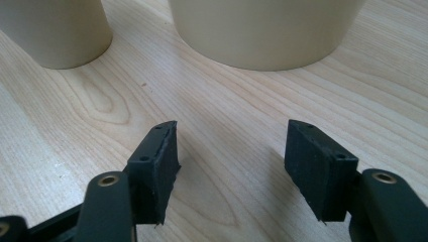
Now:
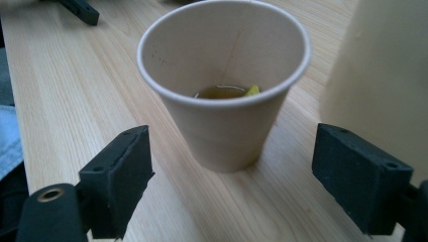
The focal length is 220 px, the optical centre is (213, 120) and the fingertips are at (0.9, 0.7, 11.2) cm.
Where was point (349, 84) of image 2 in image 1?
out of view
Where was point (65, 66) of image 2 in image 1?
out of view
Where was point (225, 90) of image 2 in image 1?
out of view
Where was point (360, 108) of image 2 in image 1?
out of view
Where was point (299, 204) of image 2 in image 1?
[136, 81]
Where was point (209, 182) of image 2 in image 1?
[48, 78]
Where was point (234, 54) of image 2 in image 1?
out of view
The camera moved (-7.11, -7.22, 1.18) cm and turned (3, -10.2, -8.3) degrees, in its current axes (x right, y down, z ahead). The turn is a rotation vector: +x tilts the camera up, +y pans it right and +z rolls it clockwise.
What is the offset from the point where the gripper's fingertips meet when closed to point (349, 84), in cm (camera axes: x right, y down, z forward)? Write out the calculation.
Match in image 1: out of view, so can't triangulate
Estimated depth ≈ 12.4 cm
Right of the camera = (x - centre x) * depth / focal length = (349 - 213) * 12.4 / 220 = 7.7 cm
Down from the camera = (y - centre y) * depth / focal length = (84 - 120) * 12.4 / 220 = -2.0 cm
From the fingertips = (right, down, depth) - fingertips = (7.7, -2.0, 12.4) - (0.9, 0.7, 11.2) = (6.8, -2.7, 1.2) cm
If I closed now, would that point be between the fingertips? no
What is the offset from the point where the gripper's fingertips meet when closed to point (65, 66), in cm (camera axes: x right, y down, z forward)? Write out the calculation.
Match in image 1: out of view, so can't triangulate
Estimated depth ≈ 22.5 cm
Right of the camera ≈ -15.3 cm
Down from the camera ≈ -5.7 cm
From the fingertips = (right, down, depth) - fingertips = (-15.3, -5.7, 22.5) - (0.9, 0.7, 11.2) = (-16.2, -6.4, 11.3) cm
If I closed now, would that point be between the fingertips? no
